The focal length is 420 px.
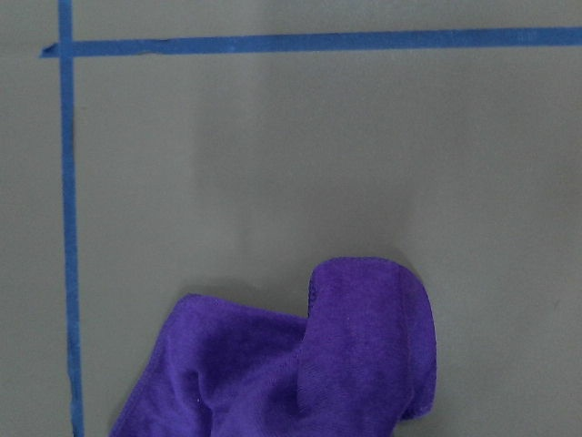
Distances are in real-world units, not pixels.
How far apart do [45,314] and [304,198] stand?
0.20 metres

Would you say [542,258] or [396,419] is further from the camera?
[542,258]

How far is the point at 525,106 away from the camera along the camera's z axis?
0.767 feet

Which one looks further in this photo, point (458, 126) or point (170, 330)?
point (170, 330)

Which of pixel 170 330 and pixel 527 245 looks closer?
pixel 527 245

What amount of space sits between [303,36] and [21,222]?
0.743 ft

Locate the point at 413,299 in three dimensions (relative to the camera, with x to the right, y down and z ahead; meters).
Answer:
(0.070, 0.048, 0.242)

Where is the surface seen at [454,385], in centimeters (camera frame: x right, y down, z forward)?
(9.9, 10.3, 25.8)

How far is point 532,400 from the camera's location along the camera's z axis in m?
0.25

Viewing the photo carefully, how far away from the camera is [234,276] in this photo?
27.1cm

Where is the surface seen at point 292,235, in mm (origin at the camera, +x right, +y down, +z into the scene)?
(0, 11, 262)

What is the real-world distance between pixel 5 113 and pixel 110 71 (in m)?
0.08

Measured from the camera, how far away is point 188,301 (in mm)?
262

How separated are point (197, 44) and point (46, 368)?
248 millimetres

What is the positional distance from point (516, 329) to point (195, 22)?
10.50 inches

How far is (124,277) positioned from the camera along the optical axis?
0.928 ft

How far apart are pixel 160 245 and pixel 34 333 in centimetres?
11.9

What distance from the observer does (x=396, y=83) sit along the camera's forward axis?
0.795 feet

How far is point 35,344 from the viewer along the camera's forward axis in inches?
11.79

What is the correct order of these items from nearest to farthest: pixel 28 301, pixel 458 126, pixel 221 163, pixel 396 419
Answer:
pixel 396 419
pixel 458 126
pixel 221 163
pixel 28 301

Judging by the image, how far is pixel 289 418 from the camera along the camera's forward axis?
21.6 cm

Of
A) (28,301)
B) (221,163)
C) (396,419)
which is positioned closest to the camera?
(396,419)

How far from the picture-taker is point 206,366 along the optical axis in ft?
0.86
